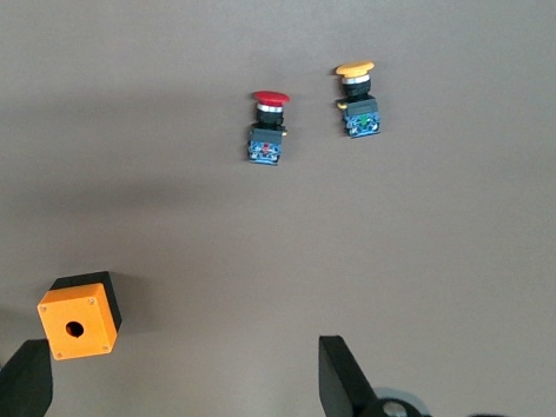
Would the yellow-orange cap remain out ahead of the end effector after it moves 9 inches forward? Yes.
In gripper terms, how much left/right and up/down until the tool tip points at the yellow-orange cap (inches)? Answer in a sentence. Pointing the fingers straight at the yellow-orange cap calls for a shift of 6.4 inches right and 5.4 inches up.
